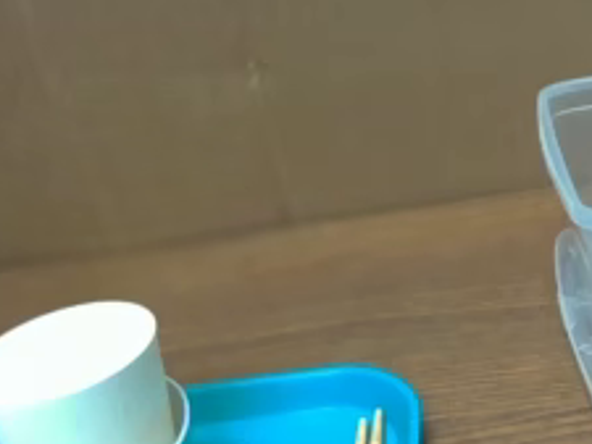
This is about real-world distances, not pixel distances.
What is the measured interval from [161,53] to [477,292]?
0.927ft

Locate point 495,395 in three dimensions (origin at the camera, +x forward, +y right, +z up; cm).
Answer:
(40.7, 9.8, -8.5)

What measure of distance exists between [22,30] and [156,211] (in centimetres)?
16.0

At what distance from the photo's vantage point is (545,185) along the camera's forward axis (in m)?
0.611

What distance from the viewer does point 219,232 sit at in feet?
2.217

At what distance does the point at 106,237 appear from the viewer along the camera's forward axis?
0.695 meters

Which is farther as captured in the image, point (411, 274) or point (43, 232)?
point (43, 232)

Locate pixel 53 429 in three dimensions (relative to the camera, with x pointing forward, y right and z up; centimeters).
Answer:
(33.5, -9.0, -7.9)

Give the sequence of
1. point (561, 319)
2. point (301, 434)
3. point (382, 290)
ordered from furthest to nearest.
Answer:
point (382, 290), point (561, 319), point (301, 434)

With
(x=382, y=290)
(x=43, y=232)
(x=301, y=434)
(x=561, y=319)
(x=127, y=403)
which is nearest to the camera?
(x=127, y=403)

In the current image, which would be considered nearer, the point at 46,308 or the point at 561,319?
the point at 561,319

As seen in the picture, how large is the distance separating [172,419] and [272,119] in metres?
0.301

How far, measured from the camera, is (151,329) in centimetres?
36.6

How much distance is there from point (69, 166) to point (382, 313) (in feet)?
0.960

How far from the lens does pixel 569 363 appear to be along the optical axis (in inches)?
16.26

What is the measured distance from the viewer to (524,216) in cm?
57.5

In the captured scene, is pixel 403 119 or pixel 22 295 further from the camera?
pixel 22 295

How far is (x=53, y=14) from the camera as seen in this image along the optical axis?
61.9 cm

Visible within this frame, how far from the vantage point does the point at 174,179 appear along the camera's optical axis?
66.1 centimetres

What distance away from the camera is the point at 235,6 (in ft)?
1.945

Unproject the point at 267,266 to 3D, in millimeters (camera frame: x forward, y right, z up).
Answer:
(603, -18, -31)

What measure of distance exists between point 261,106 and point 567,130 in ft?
0.782

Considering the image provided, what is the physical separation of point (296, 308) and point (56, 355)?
0.644 ft
